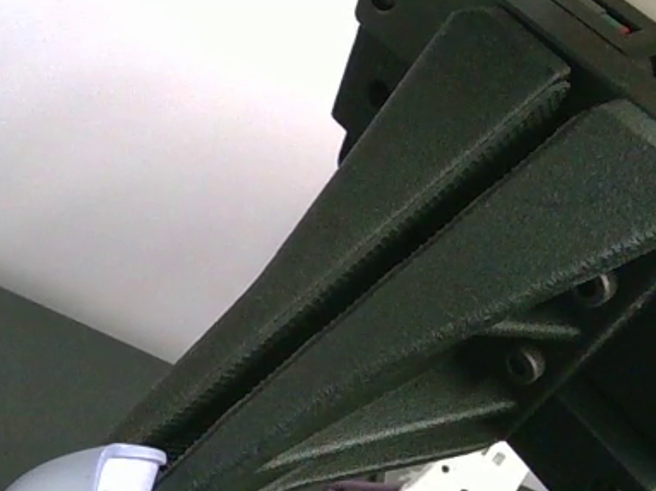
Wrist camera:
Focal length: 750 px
Depth of the spot at pixel (77, 120) from the viewer?
A. 73.3 centimeters
B. 35.8 centimeters
C. 51.2 centimeters
D. 104.9 centimeters
Answer:
A. 73.3 centimeters
how far away is the spot at pixel (531, 390) from the camera in this shot
A. 25.3 centimeters
B. 6.4 centimeters
C. 12.7 centimeters
D. 50.2 centimeters
Answer:
C. 12.7 centimeters
How far from the camera would you say the spot at pixel (122, 254) is?
A. 17.4 centimeters
B. 8.2 centimeters
C. 36.7 centimeters
D. 77.7 centimeters
Answer:
D. 77.7 centimeters
The spot at pixel (122, 254) and the spot at pixel (531, 390): distance?
A. 20.7 centimeters
B. 69.8 centimeters
C. 31.0 centimeters
D. 46.5 centimeters
Answer:
B. 69.8 centimeters
